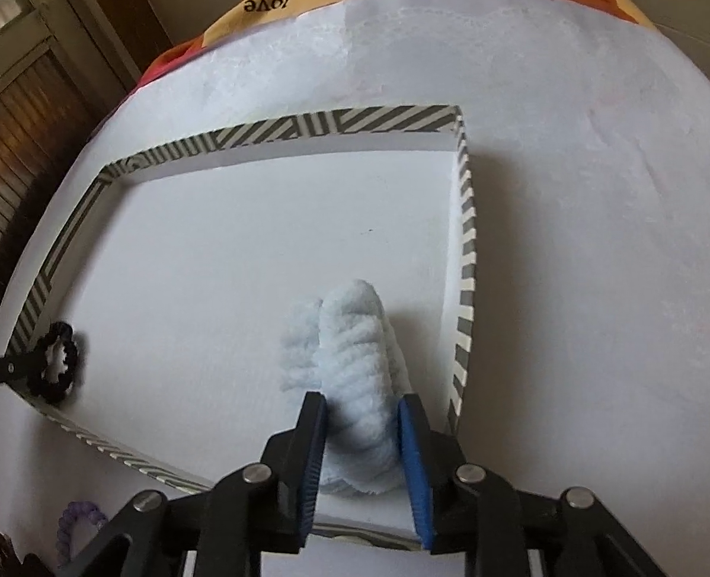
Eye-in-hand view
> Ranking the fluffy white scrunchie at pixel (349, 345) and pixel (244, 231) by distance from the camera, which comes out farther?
Farther: pixel (244, 231)
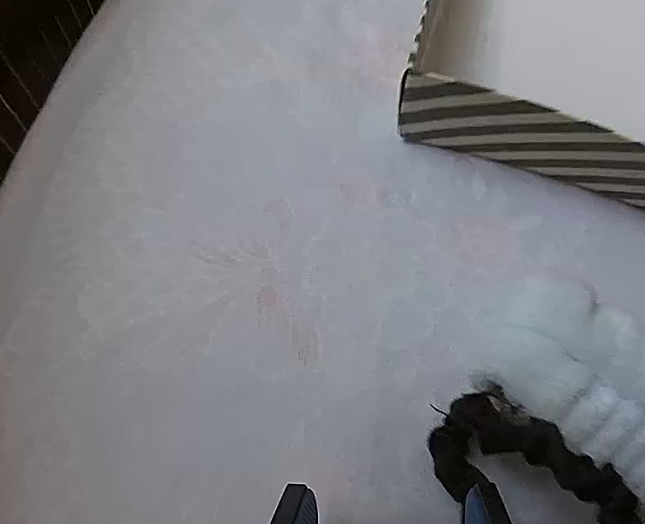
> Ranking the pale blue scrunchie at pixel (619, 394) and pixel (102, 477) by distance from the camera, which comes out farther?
Farther: pixel (102, 477)
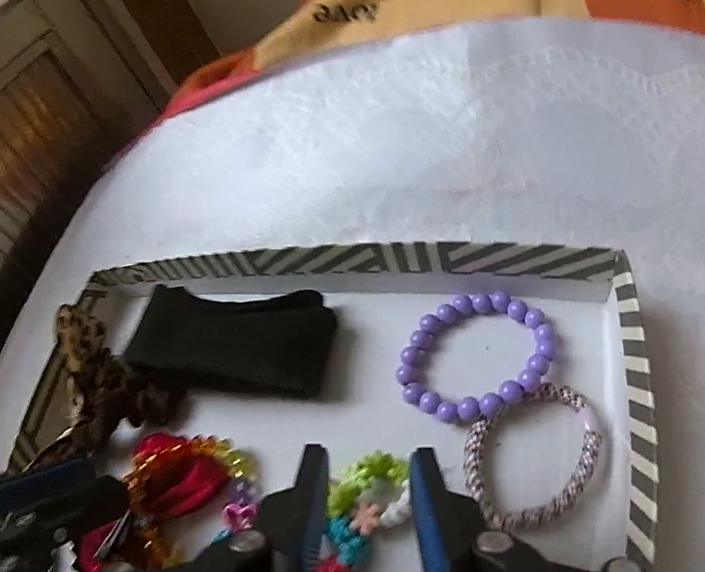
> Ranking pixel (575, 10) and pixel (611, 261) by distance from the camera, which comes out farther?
Farther: pixel (575, 10)
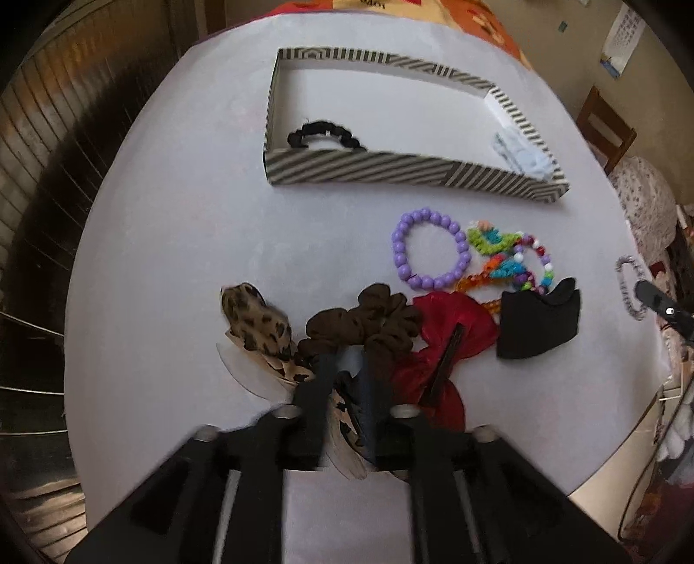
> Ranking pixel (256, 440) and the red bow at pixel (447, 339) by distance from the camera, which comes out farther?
Farther: the red bow at pixel (447, 339)
